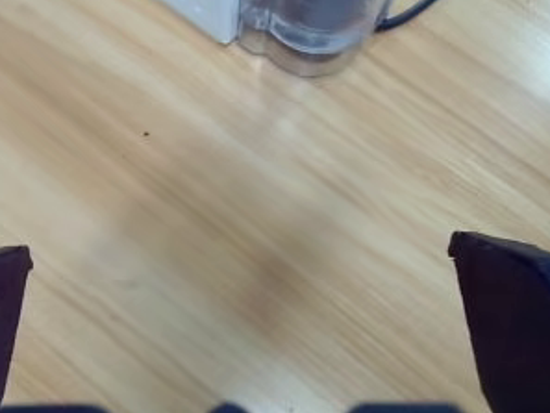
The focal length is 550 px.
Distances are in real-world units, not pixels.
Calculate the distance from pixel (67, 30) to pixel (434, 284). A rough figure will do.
270 mm or so.
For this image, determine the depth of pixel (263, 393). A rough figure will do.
Roughly 294 mm from the viewpoint.
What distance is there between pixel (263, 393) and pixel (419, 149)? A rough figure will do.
174 mm
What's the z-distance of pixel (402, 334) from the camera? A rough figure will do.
Maybe 313 mm.
